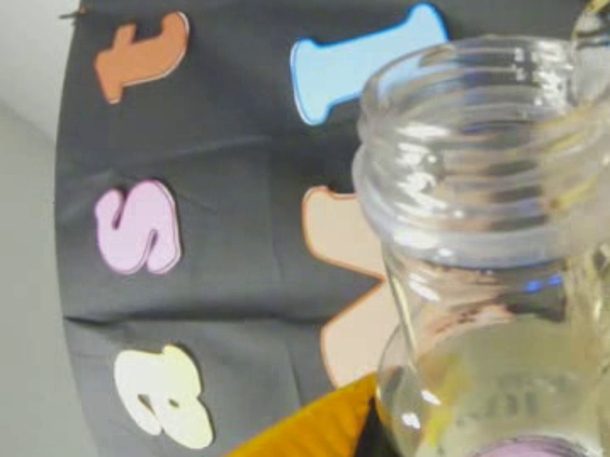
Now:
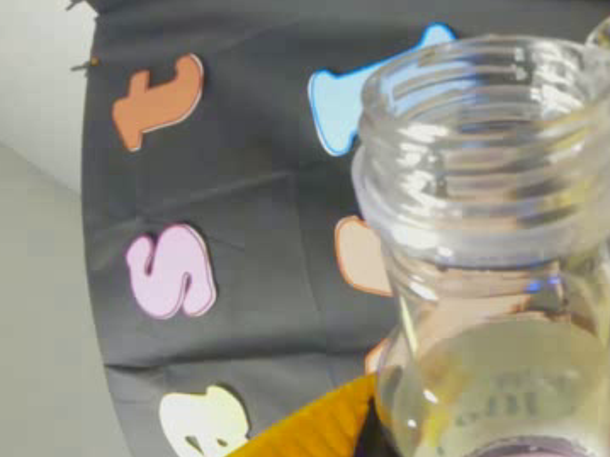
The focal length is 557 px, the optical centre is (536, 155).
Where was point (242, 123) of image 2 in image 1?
[222, 84]
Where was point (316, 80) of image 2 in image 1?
[300, 48]
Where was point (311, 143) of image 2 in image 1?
[289, 110]
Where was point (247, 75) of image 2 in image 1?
[232, 37]
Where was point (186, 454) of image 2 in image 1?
[136, 412]
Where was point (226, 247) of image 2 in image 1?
[195, 207]
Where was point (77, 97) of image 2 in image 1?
[62, 45]
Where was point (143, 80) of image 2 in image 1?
[129, 34]
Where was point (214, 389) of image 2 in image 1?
[171, 349]
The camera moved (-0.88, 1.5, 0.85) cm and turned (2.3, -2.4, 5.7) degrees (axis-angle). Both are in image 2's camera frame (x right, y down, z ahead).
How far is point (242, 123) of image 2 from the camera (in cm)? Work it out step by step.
Same point in image 1: (222, 84)
Lens distortion: too large to triangulate
Depth by eye ≈ 88.7 cm
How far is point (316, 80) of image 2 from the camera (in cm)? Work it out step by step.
Same point in image 1: (300, 48)
Lens distortion: too large to triangulate
Depth by eye ≈ 88.3 cm
